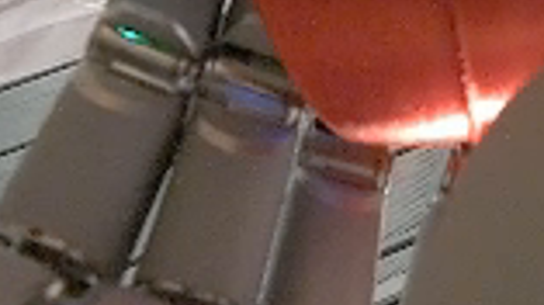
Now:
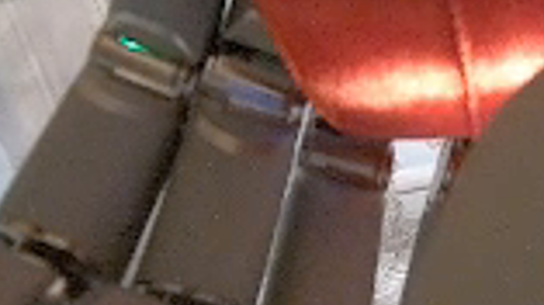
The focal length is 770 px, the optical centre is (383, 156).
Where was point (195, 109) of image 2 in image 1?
moved
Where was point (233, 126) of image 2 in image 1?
moved
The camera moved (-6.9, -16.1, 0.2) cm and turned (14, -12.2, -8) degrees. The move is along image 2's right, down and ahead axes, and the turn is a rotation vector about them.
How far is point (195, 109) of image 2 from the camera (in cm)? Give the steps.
Same point in image 1: it moved, so can't triangulate
Depth ≈ 10.5 cm
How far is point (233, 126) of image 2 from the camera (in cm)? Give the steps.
Same point in image 1: it moved, so can't triangulate
Depth ≈ 10.5 cm
